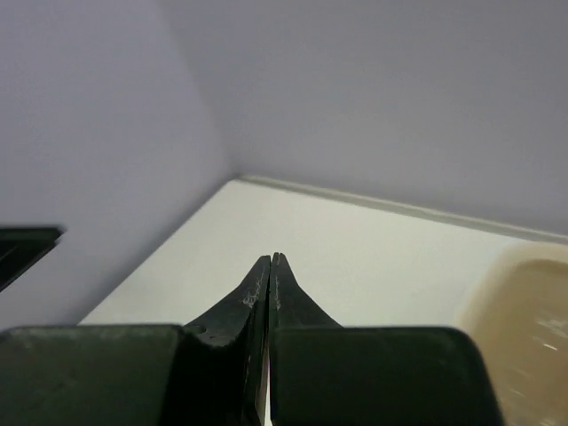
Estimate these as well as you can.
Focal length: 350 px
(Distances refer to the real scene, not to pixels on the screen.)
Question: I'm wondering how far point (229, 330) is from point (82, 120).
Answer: around 81.1 cm

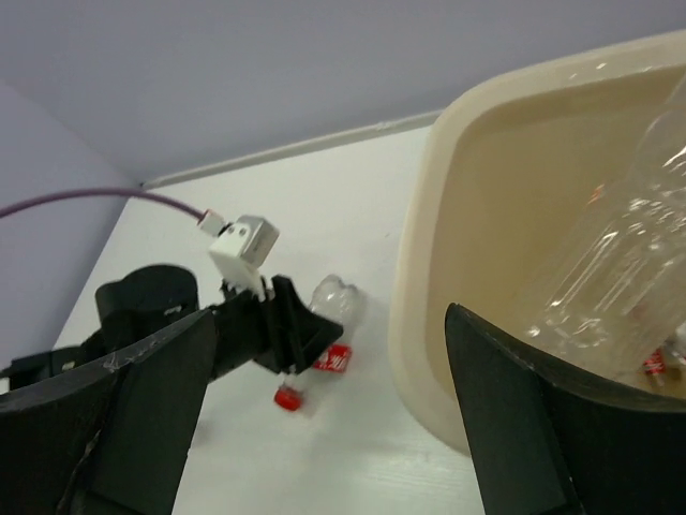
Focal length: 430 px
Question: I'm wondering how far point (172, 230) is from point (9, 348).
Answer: around 35.0 cm

